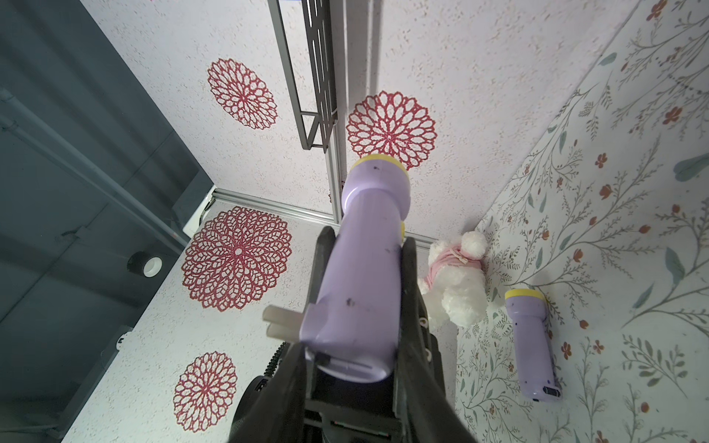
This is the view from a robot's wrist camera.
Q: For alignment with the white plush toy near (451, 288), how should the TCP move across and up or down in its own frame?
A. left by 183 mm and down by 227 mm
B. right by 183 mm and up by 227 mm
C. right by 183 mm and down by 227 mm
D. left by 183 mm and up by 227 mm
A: C
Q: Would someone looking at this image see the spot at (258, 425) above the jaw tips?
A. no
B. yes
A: A
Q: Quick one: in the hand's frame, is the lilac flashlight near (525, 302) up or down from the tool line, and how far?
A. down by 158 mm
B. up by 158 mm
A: A
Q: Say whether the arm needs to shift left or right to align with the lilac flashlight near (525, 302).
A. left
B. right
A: B
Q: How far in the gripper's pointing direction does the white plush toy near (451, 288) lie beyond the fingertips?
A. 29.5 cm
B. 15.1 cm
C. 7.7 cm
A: A
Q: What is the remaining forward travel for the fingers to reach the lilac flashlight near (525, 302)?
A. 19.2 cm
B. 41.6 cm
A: A
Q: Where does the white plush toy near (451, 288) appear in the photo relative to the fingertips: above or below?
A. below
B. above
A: B
